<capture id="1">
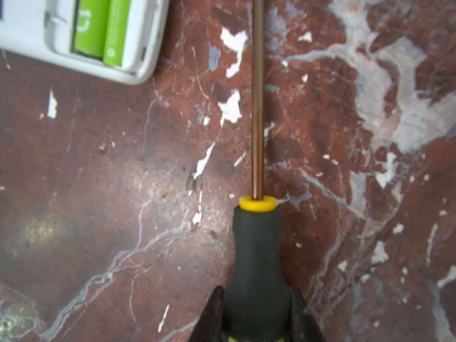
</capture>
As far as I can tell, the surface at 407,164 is 8 centimetres from the camera.
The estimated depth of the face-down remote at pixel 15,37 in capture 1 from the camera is 9 centimetres.
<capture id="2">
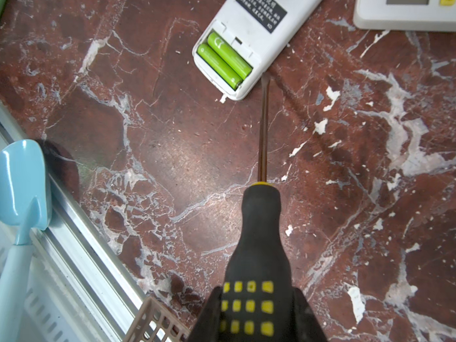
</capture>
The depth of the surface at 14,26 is 26 centimetres.
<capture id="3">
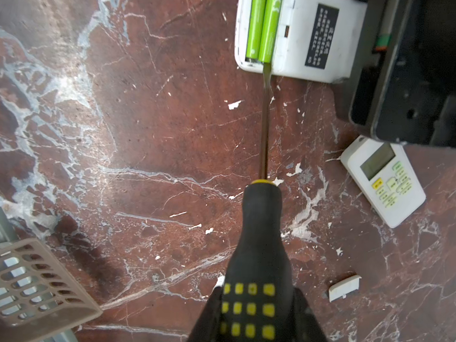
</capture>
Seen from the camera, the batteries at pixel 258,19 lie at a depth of 14 centimetres.
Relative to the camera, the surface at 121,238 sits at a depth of 21 centimetres.
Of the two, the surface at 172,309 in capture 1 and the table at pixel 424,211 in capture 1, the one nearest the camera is the table at pixel 424,211 in capture 1.
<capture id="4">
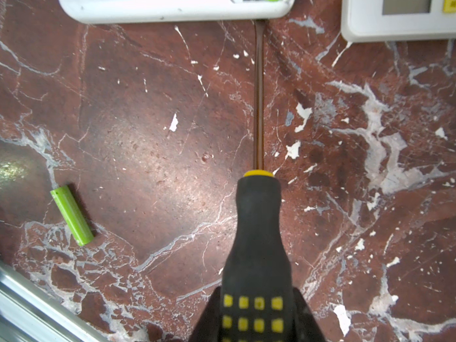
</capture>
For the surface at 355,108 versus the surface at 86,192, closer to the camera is the surface at 355,108.
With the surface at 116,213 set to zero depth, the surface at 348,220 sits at -3 centimetres.
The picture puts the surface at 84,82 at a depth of 16 centimetres.
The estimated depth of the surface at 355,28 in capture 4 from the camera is 11 centimetres.
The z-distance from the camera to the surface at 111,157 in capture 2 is 23 centimetres.
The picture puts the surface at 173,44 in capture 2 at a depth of 20 centimetres.
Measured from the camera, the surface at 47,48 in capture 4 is 16 centimetres away.
